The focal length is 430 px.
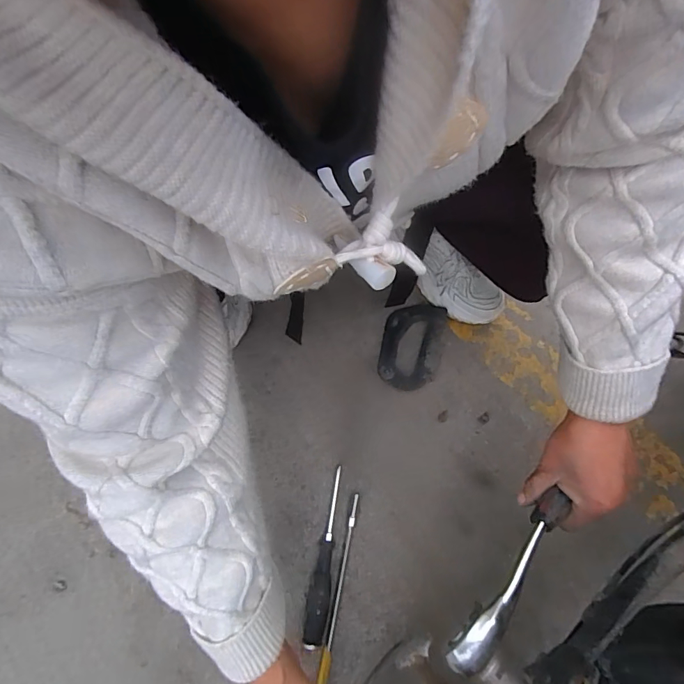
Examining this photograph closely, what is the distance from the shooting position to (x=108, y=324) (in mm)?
230

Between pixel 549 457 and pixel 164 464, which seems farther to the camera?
pixel 549 457

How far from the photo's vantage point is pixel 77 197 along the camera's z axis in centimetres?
16.1

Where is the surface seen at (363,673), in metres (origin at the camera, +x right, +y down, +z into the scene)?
(0.026, 0.398, 0.521)

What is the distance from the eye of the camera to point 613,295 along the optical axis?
335 millimetres

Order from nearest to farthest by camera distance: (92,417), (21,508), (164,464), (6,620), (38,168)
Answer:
1. (38,168)
2. (92,417)
3. (164,464)
4. (6,620)
5. (21,508)

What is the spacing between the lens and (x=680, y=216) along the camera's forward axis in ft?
0.963

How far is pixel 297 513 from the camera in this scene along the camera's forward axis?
0.595 metres

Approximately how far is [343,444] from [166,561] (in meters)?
0.330

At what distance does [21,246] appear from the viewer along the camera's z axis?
0.168m

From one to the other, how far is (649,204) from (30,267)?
1.198 ft

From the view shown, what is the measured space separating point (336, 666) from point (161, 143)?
0.592 meters

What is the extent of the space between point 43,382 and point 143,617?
450 mm

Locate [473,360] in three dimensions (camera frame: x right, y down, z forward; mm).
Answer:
(210, 30, 694)

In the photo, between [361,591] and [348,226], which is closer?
[348,226]

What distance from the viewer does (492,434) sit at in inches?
25.57

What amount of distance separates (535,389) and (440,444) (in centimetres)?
18.0

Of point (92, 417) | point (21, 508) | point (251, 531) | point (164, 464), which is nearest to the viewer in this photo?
point (92, 417)

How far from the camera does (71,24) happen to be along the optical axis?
0.393ft

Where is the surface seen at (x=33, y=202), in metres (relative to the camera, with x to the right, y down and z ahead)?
(-0.121, -0.055, 0.170)

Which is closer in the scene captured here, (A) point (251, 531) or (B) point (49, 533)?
(A) point (251, 531)

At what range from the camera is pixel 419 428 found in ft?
2.148

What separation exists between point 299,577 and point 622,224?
0.528m
